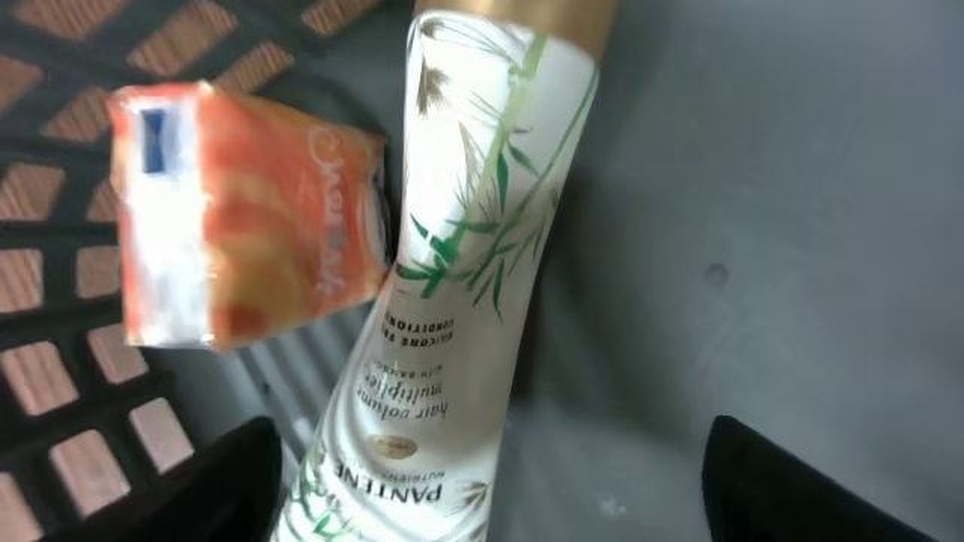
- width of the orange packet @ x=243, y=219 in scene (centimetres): 6.7
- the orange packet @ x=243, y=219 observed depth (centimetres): 9.9
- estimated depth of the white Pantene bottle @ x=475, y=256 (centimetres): 11.8
